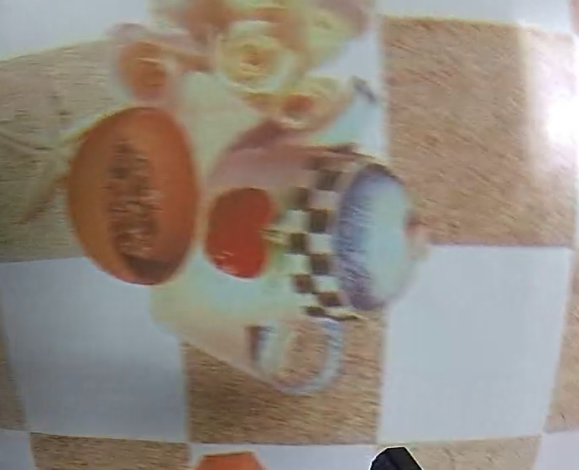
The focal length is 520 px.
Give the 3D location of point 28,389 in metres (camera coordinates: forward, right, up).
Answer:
(0.144, -0.082, -0.049)

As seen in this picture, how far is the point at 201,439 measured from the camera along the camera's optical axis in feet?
0.476

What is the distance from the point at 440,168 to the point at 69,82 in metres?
0.095

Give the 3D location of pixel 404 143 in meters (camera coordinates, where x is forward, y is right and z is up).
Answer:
(0.122, 0.028, 0.022)

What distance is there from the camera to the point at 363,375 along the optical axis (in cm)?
13.8

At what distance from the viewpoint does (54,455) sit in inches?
5.91

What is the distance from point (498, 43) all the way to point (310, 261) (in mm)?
74

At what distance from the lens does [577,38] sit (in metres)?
0.112

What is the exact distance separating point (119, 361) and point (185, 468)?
4.2cm

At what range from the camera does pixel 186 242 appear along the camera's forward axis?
13.1 centimetres

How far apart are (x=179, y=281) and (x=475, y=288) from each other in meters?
0.079

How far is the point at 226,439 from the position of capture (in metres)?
0.145

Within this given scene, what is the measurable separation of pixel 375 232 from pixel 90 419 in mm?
103

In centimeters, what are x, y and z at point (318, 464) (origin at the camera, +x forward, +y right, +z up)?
(14.5, 1.1, -6.8)

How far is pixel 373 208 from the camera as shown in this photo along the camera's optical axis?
0.127 m

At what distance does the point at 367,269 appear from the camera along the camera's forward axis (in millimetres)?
130

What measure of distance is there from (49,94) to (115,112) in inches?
0.75

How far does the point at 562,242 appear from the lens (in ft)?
0.414
